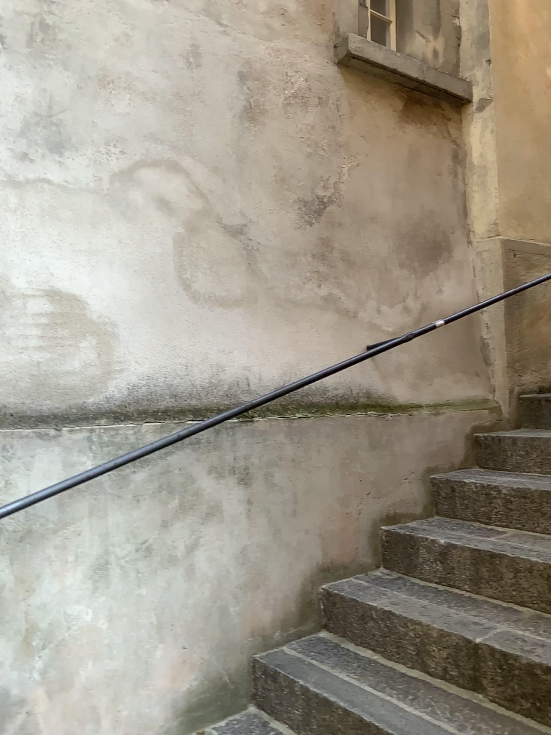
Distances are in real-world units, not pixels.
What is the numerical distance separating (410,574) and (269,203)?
1.51m

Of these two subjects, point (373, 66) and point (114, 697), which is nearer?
point (114, 697)

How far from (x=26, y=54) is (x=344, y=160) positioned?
4.36ft

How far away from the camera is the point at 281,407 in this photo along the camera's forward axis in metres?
2.22

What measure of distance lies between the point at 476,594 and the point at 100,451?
50.8 inches

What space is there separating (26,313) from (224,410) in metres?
0.70

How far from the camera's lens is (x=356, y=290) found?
260 cm

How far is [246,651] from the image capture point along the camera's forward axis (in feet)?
6.60

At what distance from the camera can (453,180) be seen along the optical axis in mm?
3059

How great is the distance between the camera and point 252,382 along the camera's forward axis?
7.30 feet

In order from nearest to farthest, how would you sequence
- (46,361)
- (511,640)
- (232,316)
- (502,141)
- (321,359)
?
(511,640), (46,361), (232,316), (321,359), (502,141)

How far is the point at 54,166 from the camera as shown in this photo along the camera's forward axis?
6.44 ft

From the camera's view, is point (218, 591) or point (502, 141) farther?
point (502, 141)

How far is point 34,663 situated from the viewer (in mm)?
1646

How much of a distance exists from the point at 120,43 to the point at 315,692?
2.20 metres

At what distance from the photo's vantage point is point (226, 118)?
7.77ft

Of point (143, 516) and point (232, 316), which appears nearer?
point (143, 516)

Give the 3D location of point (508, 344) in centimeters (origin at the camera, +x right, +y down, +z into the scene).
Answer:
(109, -10, 289)

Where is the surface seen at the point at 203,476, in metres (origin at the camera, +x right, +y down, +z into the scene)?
(-0.24, 0.37, 2.01)

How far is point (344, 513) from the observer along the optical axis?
2.31 meters

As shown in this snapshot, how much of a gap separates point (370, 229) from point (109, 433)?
4.91ft

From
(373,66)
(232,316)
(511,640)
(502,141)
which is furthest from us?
(502,141)

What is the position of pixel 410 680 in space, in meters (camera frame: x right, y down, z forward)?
(0.39, 0.92, 1.78)
